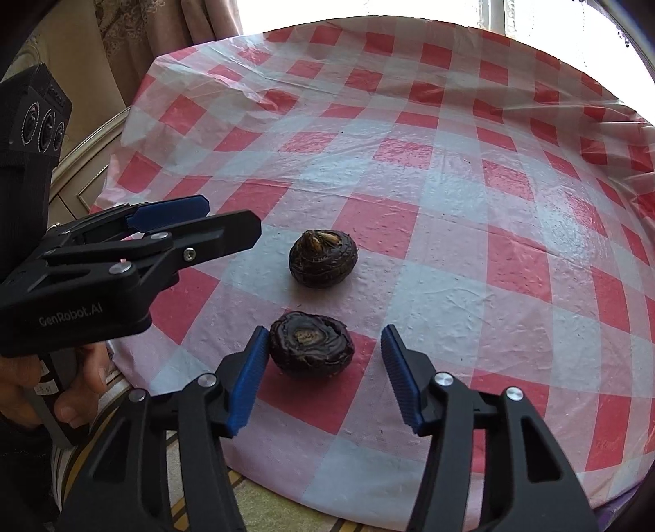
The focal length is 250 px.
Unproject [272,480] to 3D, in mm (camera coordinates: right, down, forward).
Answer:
(-27, 105, 91)

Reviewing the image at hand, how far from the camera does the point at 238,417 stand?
67 mm

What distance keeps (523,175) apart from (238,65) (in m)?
0.476

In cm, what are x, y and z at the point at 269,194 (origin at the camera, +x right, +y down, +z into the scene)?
(-5.2, -6.7, 21.8)

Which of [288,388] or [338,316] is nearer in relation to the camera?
[288,388]

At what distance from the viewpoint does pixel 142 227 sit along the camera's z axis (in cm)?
12.6

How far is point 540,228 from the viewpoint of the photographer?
156 millimetres

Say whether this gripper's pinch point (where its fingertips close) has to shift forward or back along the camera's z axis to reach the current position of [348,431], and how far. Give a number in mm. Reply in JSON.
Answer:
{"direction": "back", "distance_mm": 25}

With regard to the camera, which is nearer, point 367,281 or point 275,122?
point 367,281

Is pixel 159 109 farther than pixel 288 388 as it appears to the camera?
Yes

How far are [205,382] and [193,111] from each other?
0.386 m

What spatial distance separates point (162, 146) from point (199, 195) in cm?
23.6

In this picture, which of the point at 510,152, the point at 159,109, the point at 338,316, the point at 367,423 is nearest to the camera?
the point at 367,423

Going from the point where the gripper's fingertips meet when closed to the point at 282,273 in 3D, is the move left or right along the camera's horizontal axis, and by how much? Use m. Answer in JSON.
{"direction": "left", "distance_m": 0.030}

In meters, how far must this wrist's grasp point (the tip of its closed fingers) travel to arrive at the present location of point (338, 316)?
0.017

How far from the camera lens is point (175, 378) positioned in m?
0.128

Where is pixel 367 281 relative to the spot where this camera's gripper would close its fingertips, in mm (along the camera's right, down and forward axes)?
(24, -29, 23)

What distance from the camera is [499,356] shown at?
0.111 m

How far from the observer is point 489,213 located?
0.171 meters

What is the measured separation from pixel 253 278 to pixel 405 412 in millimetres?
127

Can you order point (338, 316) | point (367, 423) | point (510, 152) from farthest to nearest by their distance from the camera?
point (510, 152), point (338, 316), point (367, 423)

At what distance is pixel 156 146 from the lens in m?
0.273

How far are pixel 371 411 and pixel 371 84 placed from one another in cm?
46.4

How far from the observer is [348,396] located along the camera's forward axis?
11.5cm

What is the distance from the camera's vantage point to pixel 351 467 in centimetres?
9.2

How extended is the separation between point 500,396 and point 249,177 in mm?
267

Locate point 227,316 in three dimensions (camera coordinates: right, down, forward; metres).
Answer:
(-0.063, 0.031, 0.151)
